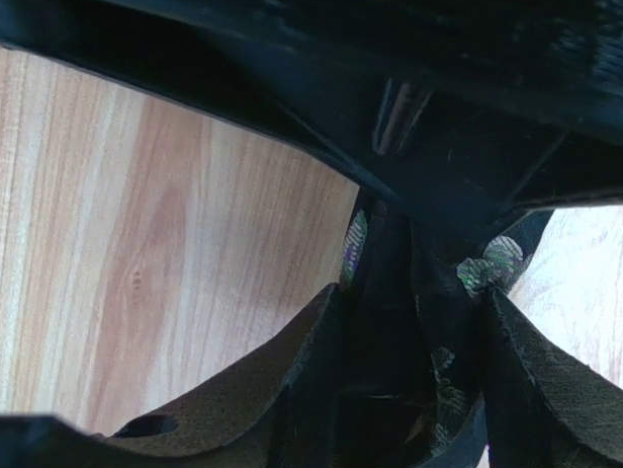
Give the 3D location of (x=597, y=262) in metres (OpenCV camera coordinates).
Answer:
(0.066, 0.007, 0.143)

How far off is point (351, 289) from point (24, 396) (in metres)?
0.089

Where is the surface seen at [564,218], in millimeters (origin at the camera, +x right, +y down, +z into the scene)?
(57, -3, 141)

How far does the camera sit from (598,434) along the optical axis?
2.71 inches

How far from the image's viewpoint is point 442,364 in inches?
5.02

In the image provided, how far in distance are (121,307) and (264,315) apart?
0.033 metres

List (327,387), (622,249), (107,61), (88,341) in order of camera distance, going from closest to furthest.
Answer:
(107,61) → (327,387) → (622,249) → (88,341)

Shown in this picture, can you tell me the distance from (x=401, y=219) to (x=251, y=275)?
40mm

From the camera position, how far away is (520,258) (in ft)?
0.437

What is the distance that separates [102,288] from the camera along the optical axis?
16.2cm

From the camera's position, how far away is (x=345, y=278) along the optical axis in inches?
5.69

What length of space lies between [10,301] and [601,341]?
0.459 feet

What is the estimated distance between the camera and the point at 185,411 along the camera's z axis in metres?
0.083

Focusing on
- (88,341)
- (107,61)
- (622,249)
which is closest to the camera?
(107,61)

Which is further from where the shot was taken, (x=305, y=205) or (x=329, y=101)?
(x=305, y=205)

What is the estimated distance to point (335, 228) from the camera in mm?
149

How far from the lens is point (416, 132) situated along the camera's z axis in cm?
8.7

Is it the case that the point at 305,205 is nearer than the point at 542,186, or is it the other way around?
the point at 542,186

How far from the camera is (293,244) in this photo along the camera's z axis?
15.2 cm

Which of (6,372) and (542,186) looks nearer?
(542,186)

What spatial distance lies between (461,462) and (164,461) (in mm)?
102

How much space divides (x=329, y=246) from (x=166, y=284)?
3.9 cm

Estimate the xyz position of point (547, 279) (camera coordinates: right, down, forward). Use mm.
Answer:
(55, 11, 146)
